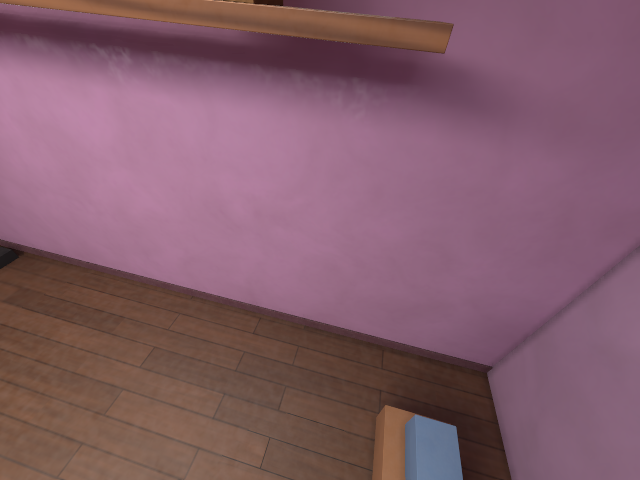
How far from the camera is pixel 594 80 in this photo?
2.344 ft

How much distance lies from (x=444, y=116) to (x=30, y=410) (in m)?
2.429

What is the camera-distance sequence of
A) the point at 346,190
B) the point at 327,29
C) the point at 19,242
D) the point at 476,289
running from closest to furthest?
1. the point at 327,29
2. the point at 346,190
3. the point at 476,289
4. the point at 19,242

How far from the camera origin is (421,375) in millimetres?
1685

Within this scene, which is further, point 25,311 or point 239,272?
point 25,311

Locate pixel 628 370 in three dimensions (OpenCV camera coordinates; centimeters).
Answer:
(108.9, 46.1, 91.9)

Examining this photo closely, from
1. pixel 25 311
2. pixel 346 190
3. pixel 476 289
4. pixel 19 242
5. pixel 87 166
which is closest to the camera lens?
pixel 346 190

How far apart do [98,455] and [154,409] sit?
0.267 meters

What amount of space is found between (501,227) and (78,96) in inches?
73.84

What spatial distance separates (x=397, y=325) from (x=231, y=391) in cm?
107.6

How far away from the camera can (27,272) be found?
2.057m

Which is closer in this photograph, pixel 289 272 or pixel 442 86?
pixel 442 86

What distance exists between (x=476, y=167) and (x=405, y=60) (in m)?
0.438

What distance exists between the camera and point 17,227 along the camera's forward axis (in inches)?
78.48

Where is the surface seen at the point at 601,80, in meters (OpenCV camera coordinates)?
(0.769, -0.435, 0.711)

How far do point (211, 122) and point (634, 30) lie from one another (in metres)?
1.287

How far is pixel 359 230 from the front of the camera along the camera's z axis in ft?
4.050

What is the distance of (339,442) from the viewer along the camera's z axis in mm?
1393

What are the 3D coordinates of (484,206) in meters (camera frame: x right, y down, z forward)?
(0.641, -0.131, 1.015)

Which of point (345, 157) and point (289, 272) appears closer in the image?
point (345, 157)

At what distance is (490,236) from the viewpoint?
1091 millimetres

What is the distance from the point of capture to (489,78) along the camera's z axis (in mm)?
765

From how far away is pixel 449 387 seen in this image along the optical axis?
164.2cm
